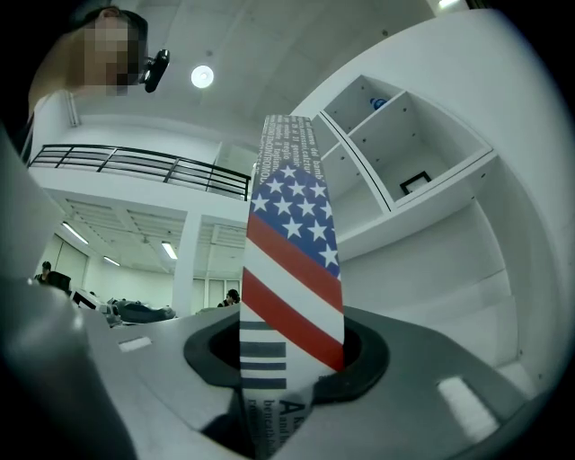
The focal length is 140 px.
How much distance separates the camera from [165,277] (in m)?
4.959

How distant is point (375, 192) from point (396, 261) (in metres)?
0.308

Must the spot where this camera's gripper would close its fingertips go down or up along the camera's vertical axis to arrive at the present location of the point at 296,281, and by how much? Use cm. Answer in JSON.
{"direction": "up", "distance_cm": 2.9}

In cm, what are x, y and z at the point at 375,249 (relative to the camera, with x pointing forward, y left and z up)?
(50.1, -36.1, -7.4)

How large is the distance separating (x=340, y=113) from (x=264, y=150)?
2.532ft

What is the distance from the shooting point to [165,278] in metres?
4.943

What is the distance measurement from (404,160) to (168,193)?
271.2cm

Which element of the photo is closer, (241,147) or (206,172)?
(206,172)

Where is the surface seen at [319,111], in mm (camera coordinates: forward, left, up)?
(564, -166, 625)

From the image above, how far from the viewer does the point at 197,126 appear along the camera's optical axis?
269.9 cm

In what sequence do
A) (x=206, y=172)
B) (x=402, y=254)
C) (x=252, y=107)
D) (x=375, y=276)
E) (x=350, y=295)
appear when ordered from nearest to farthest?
1. (x=402, y=254)
2. (x=375, y=276)
3. (x=350, y=295)
4. (x=206, y=172)
5. (x=252, y=107)

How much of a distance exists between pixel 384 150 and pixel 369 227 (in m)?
0.404

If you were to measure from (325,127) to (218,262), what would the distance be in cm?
498.5

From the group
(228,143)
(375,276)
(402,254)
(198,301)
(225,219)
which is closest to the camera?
(402,254)

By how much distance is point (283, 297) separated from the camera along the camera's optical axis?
0.195 ft

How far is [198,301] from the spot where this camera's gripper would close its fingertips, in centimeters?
770.4

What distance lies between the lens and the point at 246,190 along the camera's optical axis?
110.72 inches

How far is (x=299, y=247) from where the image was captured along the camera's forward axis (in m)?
0.069

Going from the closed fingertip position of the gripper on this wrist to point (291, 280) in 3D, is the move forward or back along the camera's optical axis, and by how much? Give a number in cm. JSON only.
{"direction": "back", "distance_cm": 4.4}

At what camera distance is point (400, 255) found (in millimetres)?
422

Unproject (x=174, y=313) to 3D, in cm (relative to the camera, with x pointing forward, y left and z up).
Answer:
(93.6, 105.9, -76.9)

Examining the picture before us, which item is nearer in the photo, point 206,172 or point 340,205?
point 340,205

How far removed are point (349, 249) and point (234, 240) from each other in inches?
119.69

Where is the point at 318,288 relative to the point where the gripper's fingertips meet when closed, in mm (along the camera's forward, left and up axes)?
(-45, -22, 25)

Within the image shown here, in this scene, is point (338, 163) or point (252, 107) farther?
point (252, 107)

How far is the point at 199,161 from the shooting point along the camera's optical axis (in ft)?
8.095

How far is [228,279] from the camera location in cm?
676.7
